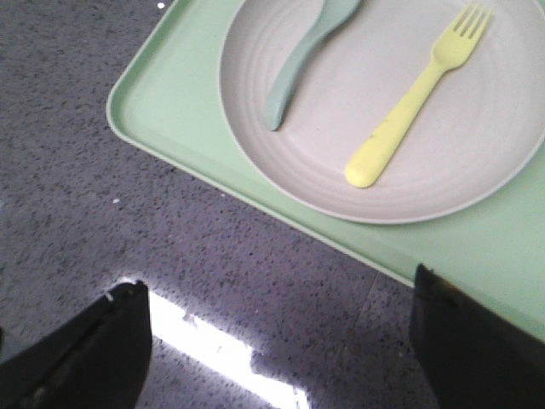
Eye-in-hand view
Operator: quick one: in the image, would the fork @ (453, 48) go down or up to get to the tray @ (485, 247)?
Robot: Down.
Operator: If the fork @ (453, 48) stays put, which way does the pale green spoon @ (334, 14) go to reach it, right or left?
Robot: Right.
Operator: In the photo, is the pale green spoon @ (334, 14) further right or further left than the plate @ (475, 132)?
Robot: Left.
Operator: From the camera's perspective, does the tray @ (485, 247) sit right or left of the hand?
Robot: Right.
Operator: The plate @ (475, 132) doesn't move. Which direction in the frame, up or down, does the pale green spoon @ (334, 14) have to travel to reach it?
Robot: Down.
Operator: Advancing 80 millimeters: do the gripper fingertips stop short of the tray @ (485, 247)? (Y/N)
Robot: Y.
